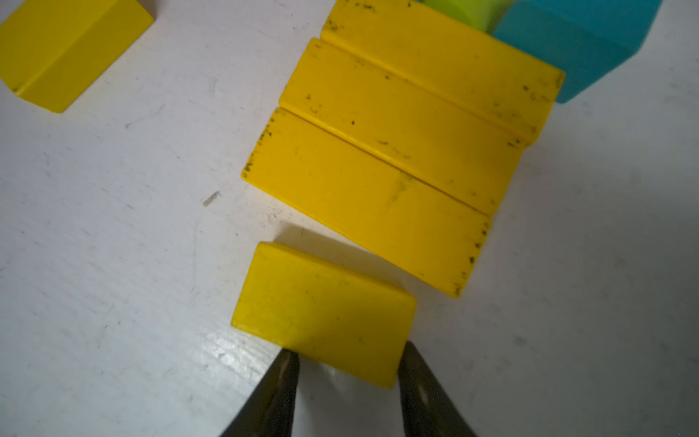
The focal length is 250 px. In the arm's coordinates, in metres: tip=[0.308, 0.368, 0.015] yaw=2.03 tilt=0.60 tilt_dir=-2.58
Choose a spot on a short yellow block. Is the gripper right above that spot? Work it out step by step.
Short yellow block: at (326, 314)
Where the gripper would land: (348, 356)
Offset right in the image: about -0.007 m
Offset up in the image: about 0.017 m
Image right, in the arm's axes = (cos(yaw), sin(yaw)) = (cos(2.03), sin(2.03)) = (-0.443, 0.896)
Image up, in the arm's axes = (-sin(yaw), cos(yaw)) = (-0.896, -0.443)
Move = offset right * image right + offset up * image up = -0.007 * (-0.443, 0.896) + 0.017 * (-0.896, -0.443) = (-0.012, -0.014) m
Goal = tip + move = (0.308, 0.368) + (-0.012, -0.014) = (0.296, 0.354) m
Distance to move = sqrt((-0.012)^2 + (-0.014)^2) = 0.018 m
Lined up (within 0.02 m)? 0.018 < 0.02, so yes
